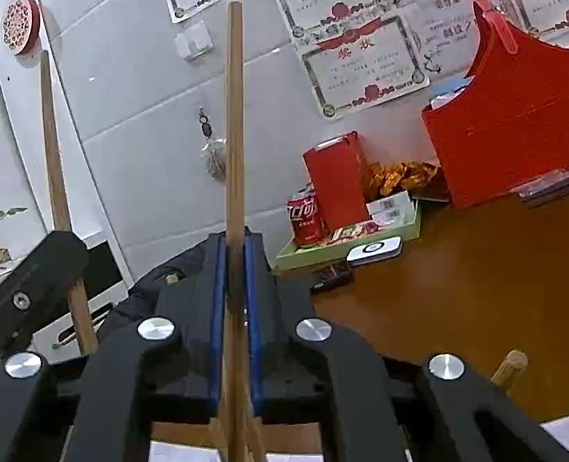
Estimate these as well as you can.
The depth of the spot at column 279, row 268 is 88.6 cm.
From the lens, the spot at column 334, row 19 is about 93.5 cm away.
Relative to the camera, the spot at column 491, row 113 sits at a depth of 71.8 cm.
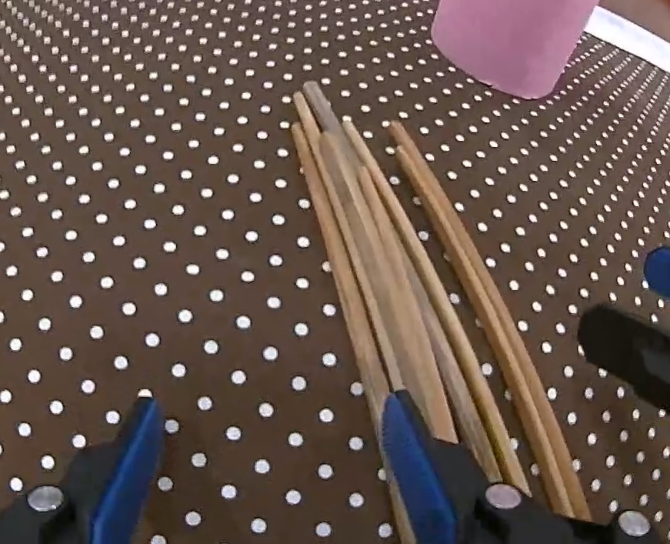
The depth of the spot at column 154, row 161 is 16.3 cm.
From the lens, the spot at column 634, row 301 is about 17.7 cm away.
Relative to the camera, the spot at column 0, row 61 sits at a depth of 18.1 cm.
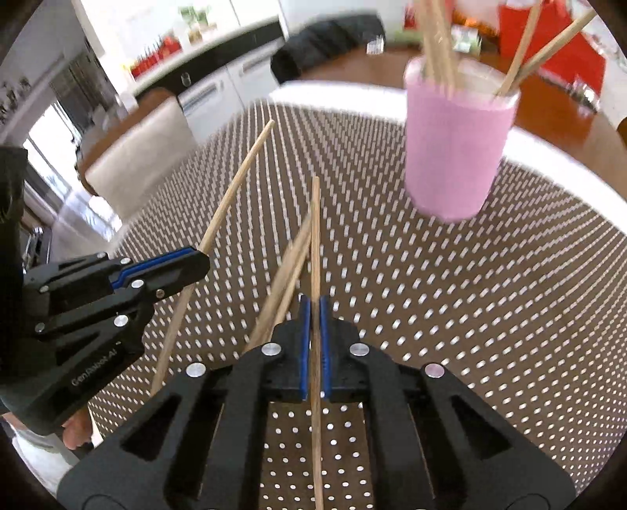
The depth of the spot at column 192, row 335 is 17.7 cm.
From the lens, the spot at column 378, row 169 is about 22.6 cm away.
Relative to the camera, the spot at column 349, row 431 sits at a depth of 11.8 cm.
